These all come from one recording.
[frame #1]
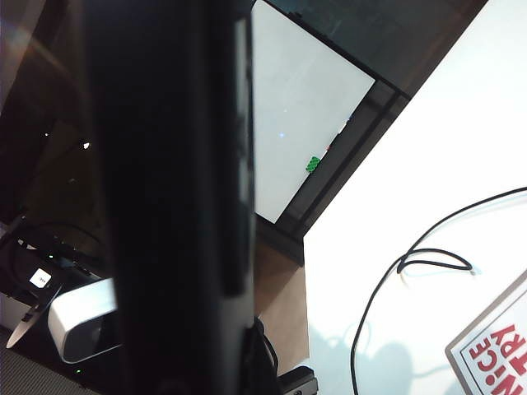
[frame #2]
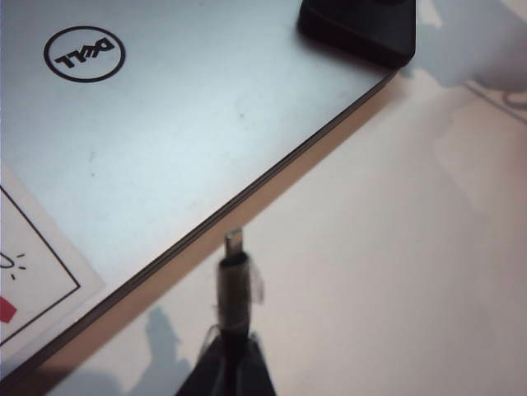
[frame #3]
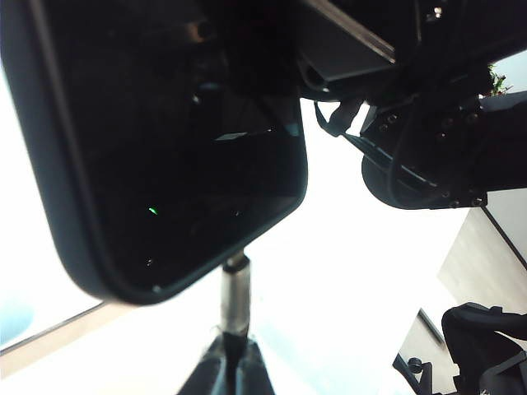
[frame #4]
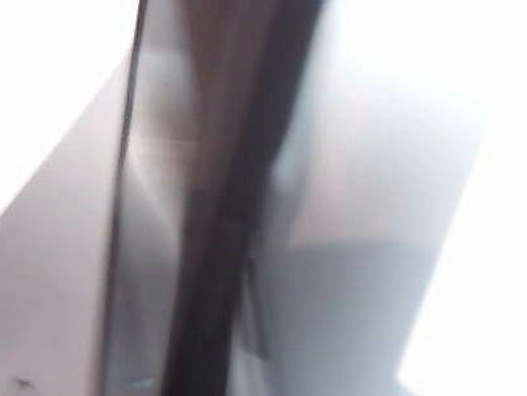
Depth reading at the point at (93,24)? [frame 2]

About 0.21 m

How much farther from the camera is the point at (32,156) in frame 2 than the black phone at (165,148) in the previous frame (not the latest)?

0.11 m

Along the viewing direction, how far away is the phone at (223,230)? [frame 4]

About 0.12 m

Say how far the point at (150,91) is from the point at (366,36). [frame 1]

About 2.82 m

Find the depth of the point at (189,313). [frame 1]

About 0.06 m

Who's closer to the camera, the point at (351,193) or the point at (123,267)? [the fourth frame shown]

The point at (351,193)

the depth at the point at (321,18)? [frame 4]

About 0.11 m

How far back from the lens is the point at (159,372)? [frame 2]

About 0.16 m

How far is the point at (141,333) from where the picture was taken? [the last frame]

About 0.14 m

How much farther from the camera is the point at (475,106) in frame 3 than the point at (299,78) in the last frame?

0.09 m

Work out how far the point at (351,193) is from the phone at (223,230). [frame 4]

About 0.03 m

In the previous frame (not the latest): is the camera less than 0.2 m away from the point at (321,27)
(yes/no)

Yes

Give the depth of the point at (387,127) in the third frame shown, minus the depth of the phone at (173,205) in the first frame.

0.16 m

